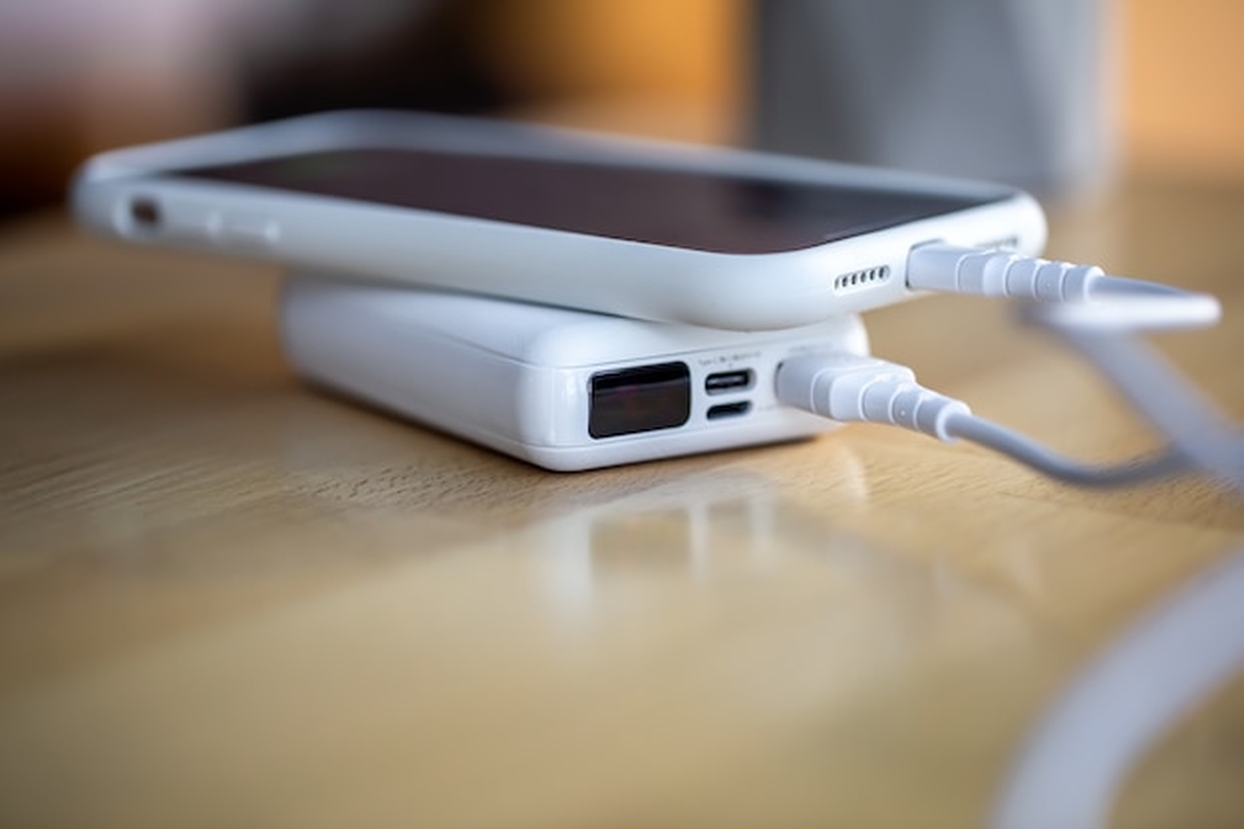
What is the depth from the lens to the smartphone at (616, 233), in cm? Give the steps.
Edges: (157, 148), (1038, 252)
Physical size across the view ≈ 17.2 cm
Apparent size = √((1038 - 157)² + (252 - 148)²) = 887 px
Focal length ≈ 3240 px
Distance from the camera = focal length × physical size / apparent size = 3240 × 17.2 / 887 = 62.8 cm
